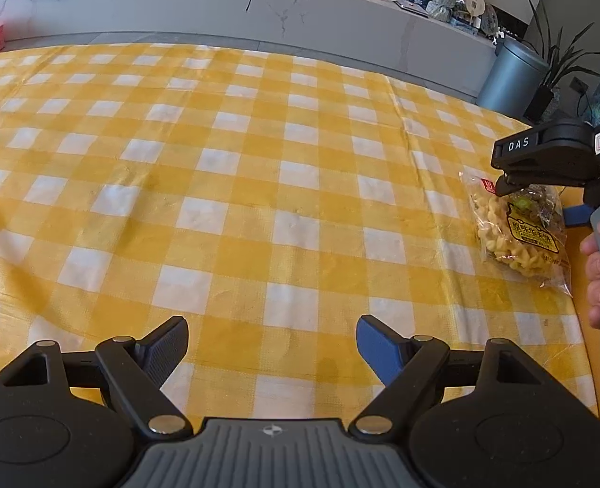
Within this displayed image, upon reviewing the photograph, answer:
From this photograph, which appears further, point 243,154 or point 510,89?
point 510,89

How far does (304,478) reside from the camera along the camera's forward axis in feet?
0.163

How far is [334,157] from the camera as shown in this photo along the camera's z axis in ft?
0.930

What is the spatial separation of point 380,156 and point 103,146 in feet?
0.759

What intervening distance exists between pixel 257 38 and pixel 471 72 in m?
1.000

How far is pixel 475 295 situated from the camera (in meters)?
0.227

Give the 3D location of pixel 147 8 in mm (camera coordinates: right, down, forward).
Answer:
(-637, -1018, 1170)

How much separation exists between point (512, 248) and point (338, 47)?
141.3 cm

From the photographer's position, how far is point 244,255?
8.19 inches

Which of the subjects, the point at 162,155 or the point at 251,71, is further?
the point at 251,71

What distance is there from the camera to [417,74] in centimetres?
143.1

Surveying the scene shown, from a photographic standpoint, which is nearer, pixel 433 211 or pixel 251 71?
pixel 433 211

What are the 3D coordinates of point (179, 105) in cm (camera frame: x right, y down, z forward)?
(-10.7, -12.4, 28.8)

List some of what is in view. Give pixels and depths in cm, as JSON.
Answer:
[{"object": "yellow-and-white checked tabletop", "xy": [222, 168], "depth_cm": 24.9}]

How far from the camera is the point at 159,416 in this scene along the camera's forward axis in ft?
0.199

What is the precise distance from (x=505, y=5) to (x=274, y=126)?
1.851 metres

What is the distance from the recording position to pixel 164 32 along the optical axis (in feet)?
4.166

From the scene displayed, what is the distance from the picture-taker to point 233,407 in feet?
0.507
